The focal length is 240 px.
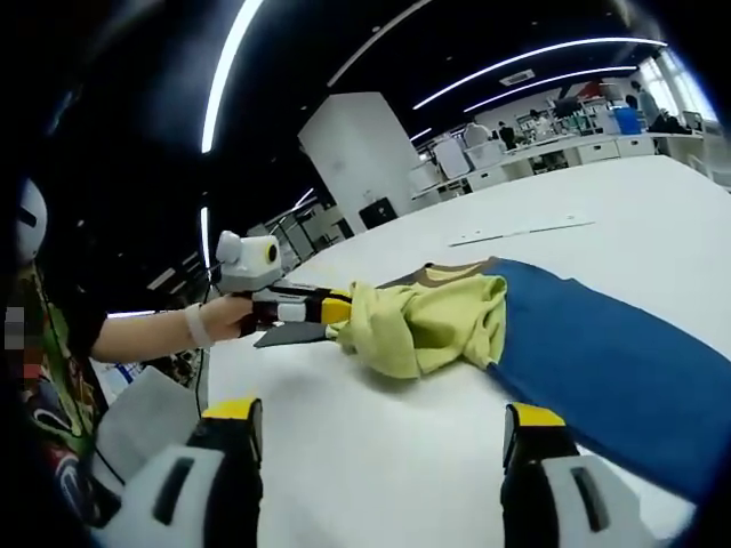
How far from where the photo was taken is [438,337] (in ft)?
0.680

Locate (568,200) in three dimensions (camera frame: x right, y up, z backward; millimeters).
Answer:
(398, 194, -366)

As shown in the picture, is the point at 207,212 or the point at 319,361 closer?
the point at 319,361

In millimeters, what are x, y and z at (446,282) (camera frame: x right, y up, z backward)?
(95, 13, -334)

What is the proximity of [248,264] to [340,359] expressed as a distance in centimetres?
16.7

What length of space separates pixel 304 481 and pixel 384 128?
3.556m

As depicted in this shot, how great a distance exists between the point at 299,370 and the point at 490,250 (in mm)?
350

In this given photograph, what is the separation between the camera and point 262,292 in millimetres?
274

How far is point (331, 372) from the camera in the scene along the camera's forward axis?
0.913ft

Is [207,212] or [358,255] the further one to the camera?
[207,212]

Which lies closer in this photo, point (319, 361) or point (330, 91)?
point (319, 361)

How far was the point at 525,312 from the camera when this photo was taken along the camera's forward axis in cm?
19.2

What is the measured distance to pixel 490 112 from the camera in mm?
4381

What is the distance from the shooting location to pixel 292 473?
0.156 meters

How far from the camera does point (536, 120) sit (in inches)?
136.64

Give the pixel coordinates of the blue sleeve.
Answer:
(605, 354)

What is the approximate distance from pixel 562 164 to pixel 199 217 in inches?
268.64

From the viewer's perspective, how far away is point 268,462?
0.176m
